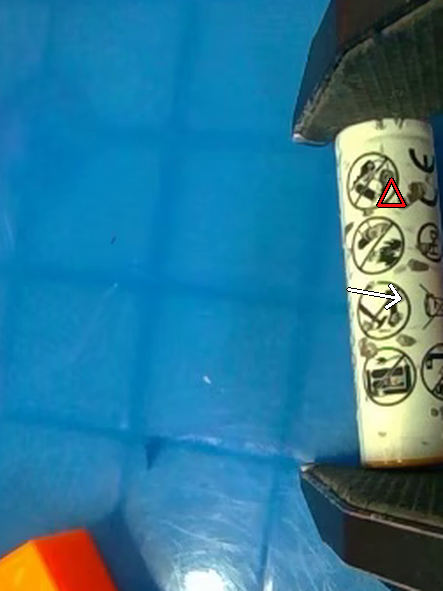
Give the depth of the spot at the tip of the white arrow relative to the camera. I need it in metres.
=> 0.095 m from the camera.
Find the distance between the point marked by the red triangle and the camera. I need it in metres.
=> Around 0.096 m.
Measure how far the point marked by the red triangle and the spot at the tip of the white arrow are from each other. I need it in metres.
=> Just about 0.014 m.
